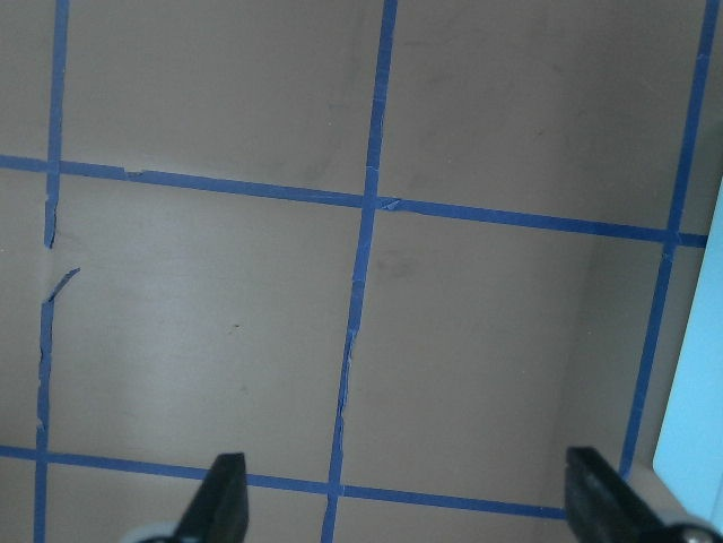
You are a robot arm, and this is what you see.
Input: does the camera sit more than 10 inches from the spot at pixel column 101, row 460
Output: yep
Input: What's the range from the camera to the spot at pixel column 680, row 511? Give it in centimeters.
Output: 44.4 centimeters
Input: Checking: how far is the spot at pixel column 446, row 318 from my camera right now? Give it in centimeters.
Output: 42.2 centimeters
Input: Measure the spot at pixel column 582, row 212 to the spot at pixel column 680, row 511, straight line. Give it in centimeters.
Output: 27.2 centimeters
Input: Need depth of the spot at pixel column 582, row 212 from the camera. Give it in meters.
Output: 0.409 meters
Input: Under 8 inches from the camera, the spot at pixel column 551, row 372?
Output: nope
